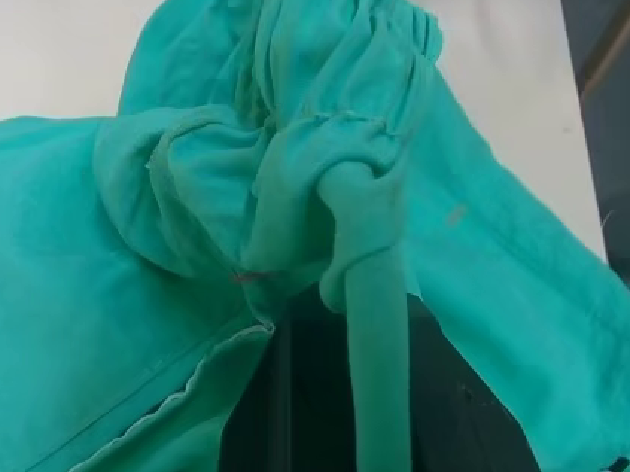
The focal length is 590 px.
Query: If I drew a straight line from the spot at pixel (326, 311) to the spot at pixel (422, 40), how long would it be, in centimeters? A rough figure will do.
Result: roughly 6 centimeters
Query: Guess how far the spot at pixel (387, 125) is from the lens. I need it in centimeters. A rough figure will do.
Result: roughly 8 centimeters
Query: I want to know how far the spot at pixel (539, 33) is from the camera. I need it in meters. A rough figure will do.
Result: roughly 0.33 meters
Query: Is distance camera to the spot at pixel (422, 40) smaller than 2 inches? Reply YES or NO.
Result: NO
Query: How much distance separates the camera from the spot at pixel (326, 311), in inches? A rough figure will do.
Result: roughly 3 inches
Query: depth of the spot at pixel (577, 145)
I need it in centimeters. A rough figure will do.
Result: roughly 29 centimeters
